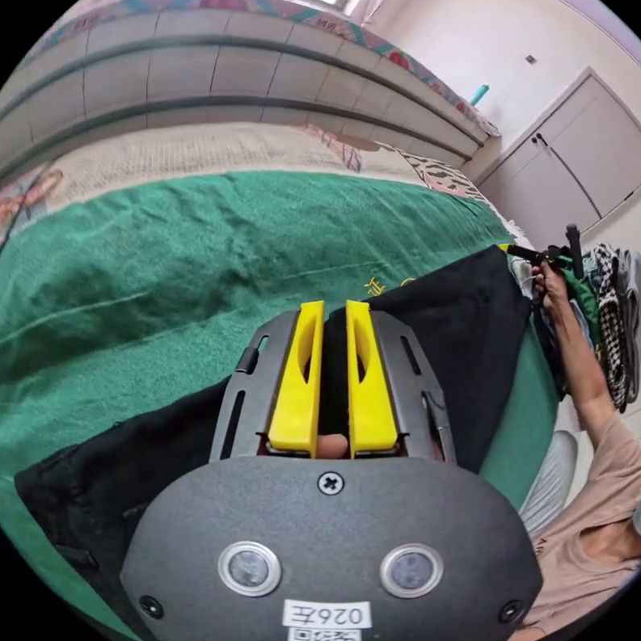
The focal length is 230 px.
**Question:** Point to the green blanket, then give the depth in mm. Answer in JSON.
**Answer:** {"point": [149, 262], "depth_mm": 277}

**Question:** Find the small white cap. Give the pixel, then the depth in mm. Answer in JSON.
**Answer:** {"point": null, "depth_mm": null}

